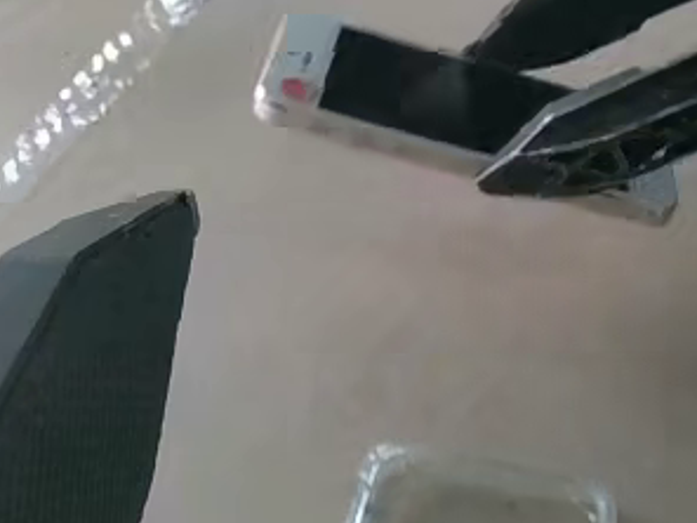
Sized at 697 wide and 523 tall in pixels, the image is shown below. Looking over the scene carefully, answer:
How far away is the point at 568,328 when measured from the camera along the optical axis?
9.87 inches

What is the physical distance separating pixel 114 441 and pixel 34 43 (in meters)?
0.341

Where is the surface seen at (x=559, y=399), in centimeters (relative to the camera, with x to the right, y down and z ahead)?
(5.4, 3.5, 23.6)

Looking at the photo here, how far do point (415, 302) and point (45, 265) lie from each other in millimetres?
192

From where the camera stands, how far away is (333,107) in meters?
0.248

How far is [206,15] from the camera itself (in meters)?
0.395

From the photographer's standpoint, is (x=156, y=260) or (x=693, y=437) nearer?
(x=156, y=260)

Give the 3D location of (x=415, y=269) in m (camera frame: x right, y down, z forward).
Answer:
(0.020, 0.002, 0.272)

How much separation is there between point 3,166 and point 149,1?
0.118 metres

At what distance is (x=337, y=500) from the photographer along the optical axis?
0.225 meters

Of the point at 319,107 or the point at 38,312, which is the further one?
the point at 319,107

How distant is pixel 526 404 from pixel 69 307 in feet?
0.588

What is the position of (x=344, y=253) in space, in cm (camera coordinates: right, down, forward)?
(-0.1, -0.3, 28.1)

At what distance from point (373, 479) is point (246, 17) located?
23.0 cm

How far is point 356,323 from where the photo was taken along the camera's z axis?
0.261 metres

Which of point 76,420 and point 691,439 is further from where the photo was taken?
point 691,439

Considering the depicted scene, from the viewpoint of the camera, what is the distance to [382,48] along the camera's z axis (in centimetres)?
25.3

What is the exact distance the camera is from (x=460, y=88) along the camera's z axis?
25.2cm

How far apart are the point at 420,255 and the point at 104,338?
20.1 centimetres

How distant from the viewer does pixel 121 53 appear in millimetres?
376

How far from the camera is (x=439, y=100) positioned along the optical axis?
0.251m
